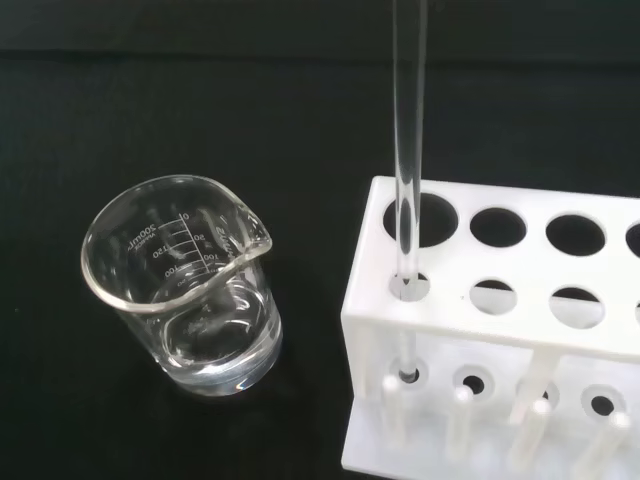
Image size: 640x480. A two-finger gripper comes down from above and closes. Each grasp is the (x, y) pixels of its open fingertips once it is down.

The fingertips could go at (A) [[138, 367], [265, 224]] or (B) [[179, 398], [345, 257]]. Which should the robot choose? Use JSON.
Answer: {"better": "A", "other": "slips"}

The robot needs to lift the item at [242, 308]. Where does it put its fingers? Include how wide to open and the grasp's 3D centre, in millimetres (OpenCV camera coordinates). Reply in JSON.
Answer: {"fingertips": [[90, 326], [279, 229]], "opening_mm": 90, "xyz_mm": [-58, 15, 268]}

